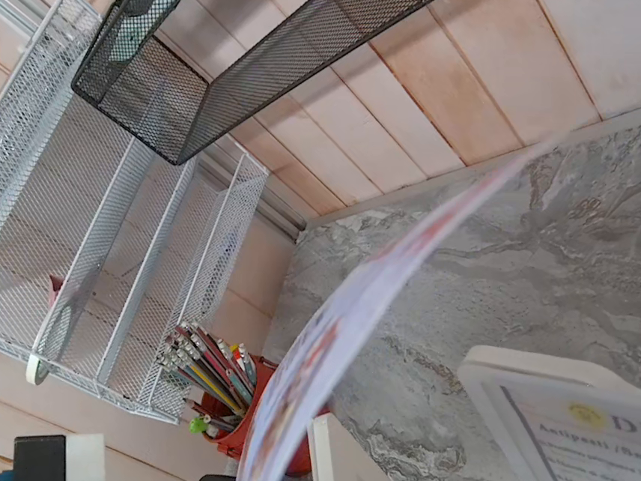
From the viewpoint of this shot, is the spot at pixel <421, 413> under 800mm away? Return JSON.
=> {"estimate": true}
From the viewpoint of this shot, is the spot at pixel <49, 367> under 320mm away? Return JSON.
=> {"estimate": false}
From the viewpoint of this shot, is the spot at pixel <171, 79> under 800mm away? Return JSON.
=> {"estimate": true}
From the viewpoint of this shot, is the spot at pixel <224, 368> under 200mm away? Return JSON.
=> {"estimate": false}
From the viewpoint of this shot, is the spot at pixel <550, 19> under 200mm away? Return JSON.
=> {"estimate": false}
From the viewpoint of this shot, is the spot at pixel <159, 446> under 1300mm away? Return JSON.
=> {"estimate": true}
